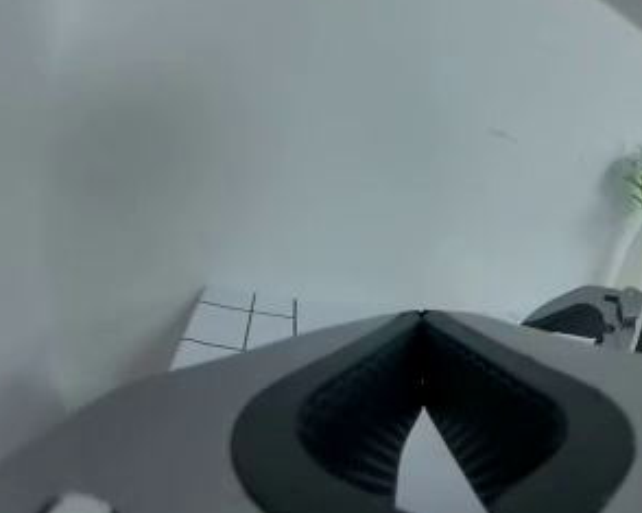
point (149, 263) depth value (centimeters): 43.5
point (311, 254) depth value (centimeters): 44.2
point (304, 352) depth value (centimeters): 9.6
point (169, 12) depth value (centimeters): 31.0
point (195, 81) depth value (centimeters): 34.6
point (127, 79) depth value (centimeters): 34.1
